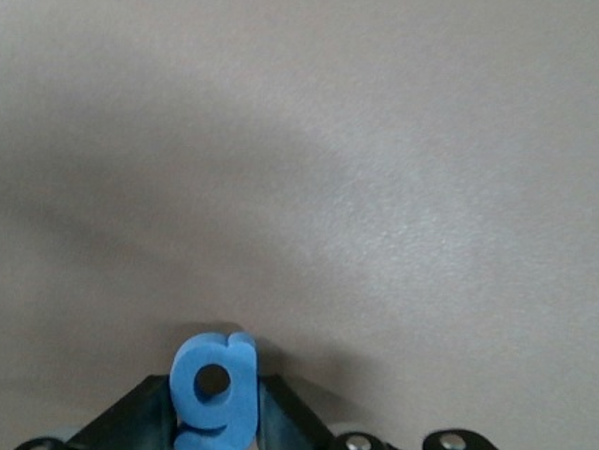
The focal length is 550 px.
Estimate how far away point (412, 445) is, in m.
0.158
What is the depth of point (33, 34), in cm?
15.3
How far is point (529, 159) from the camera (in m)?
0.157
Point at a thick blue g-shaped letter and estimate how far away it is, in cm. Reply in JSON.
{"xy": [218, 426], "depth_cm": 14.3}
